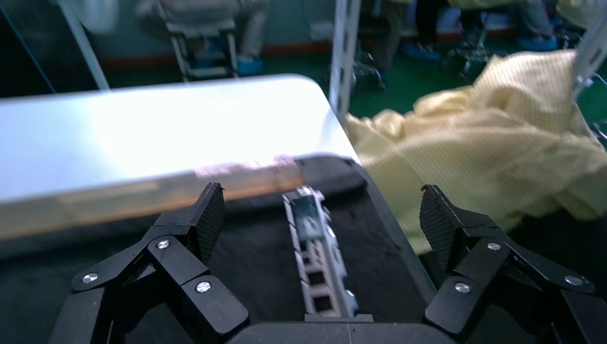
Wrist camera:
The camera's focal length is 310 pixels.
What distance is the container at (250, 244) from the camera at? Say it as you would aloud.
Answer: eleven inches
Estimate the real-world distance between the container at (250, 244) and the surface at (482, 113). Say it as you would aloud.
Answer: thirteen inches
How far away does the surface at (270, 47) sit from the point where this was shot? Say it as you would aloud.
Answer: ninety-four inches
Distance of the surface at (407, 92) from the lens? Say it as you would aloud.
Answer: eighty-five inches
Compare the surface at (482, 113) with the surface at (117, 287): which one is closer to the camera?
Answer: the surface at (117, 287)
